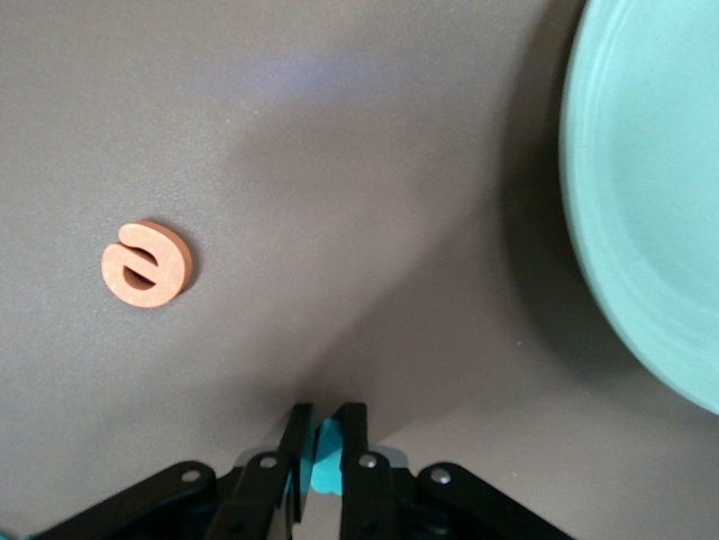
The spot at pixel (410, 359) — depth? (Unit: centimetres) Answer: 15.5 cm
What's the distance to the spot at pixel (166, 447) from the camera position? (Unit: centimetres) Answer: 15.6 cm
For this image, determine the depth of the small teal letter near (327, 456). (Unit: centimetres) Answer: 15.1 cm
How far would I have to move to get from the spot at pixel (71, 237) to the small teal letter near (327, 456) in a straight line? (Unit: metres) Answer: 0.111 m
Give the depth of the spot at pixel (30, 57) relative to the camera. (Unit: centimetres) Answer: 12.7 cm
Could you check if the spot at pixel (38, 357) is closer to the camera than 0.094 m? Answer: No
